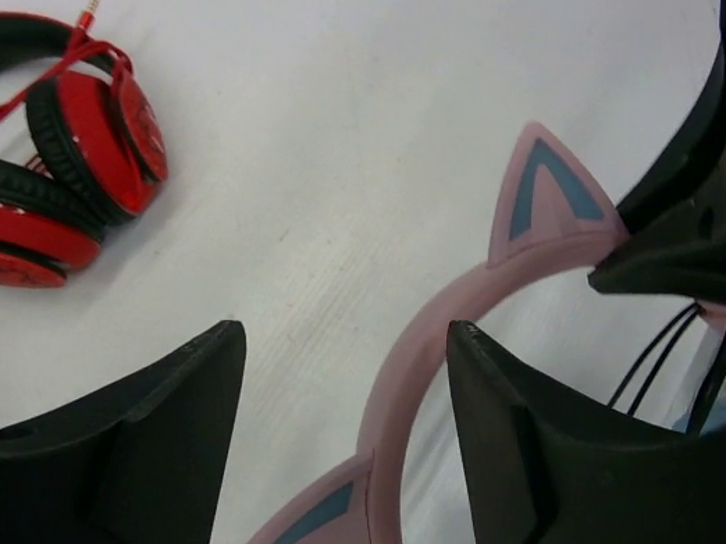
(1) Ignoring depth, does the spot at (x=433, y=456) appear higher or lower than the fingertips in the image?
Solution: The spot at (x=433, y=456) is lower in the image.
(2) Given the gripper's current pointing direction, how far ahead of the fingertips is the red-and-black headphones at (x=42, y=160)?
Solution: Looks like 137 mm.
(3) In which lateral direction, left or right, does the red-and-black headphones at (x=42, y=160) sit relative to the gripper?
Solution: Left.
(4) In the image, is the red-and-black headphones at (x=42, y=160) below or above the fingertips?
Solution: The red-and-black headphones at (x=42, y=160) appears above the fingertips in the image.
